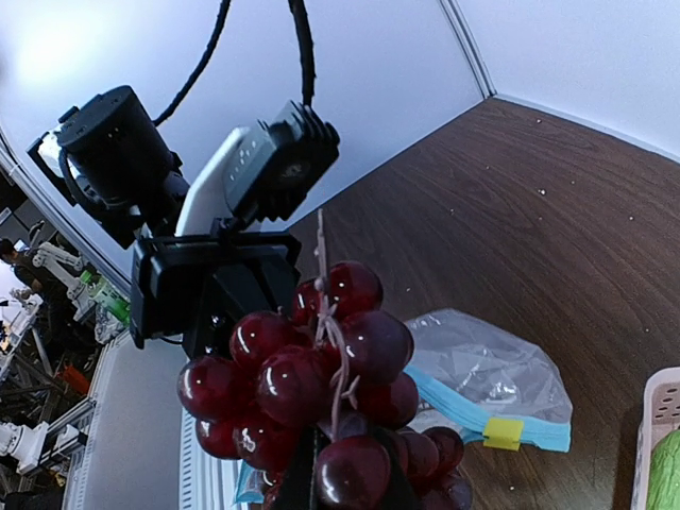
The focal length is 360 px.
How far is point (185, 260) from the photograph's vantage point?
152mm

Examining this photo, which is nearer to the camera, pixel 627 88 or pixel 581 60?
pixel 627 88

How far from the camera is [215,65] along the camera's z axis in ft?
2.053

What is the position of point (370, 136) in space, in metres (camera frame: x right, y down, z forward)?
(0.056, -0.261, 0.782)

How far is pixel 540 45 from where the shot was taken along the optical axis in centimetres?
50.9

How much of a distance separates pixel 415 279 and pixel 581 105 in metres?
0.441

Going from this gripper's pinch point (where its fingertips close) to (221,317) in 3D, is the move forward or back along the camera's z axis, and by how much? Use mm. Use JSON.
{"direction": "forward", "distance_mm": 69}

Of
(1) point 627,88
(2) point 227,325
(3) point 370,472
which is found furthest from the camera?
(1) point 627,88

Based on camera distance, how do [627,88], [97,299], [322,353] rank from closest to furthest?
[322,353] < [627,88] < [97,299]

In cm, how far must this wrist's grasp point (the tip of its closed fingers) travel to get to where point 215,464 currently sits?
43.2

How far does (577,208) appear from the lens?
1.303 ft

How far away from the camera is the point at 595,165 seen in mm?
426

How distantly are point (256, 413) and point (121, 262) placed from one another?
2.868ft

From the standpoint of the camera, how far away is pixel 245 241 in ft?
0.626

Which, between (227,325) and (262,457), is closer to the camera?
(262,457)

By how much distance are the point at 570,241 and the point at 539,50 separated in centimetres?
39.8

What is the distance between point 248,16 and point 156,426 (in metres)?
0.793

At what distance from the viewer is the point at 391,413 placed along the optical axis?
8.6 cm

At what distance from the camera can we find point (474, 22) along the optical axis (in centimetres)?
64.5

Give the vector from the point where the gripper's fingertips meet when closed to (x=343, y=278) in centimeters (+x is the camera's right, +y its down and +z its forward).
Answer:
(-0.2, -4.7, 0.7)

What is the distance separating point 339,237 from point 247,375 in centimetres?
55.8

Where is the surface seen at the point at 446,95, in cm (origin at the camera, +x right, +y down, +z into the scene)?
(24.1, -37.4, 77.9)

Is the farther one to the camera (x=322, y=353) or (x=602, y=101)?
(x=602, y=101)

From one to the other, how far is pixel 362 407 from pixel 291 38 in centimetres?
73.9

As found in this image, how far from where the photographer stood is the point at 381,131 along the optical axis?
0.782m

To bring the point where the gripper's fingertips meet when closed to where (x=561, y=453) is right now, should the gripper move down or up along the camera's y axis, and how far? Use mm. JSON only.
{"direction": "down", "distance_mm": 113}

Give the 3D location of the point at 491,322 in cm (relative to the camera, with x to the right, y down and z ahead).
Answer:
(15.9, 7.6, 36.5)
